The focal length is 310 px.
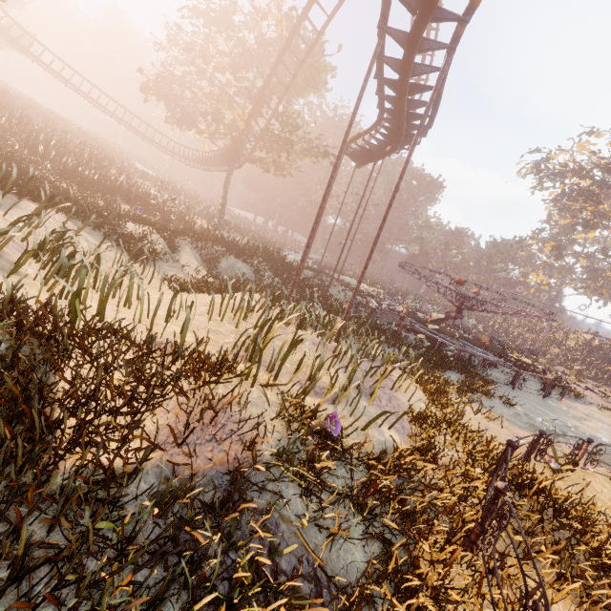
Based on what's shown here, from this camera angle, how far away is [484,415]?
9750mm

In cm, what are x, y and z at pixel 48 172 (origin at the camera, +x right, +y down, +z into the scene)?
(-1255, -650, 1491)

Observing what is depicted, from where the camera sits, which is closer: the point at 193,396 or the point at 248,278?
the point at 193,396

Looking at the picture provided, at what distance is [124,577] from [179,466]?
948 millimetres

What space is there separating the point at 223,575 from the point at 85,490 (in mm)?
1408

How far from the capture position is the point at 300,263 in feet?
34.7

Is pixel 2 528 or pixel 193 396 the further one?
pixel 193 396

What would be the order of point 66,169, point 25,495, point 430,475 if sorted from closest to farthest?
1. point 25,495
2. point 430,475
3. point 66,169

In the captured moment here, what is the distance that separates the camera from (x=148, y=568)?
224 cm

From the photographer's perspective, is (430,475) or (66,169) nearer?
(430,475)

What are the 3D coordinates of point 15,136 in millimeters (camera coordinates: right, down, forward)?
(-16746, -9794, 17656)

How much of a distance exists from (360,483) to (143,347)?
12.3ft

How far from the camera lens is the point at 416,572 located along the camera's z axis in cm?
377

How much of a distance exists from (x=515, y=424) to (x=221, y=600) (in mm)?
10936

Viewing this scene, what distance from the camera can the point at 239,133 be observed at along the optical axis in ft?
84.7

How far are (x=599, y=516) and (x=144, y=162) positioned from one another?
66.6 meters

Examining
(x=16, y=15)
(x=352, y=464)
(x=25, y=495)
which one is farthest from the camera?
(x=16, y=15)

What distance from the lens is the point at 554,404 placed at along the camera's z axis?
14.9 m

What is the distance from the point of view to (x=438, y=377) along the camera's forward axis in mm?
11297

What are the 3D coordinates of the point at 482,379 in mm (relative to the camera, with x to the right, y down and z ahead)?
(7672, 3205, 13234)

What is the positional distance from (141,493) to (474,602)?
13.7 feet

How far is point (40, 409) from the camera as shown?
2869mm

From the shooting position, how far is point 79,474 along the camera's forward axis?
2.60 metres
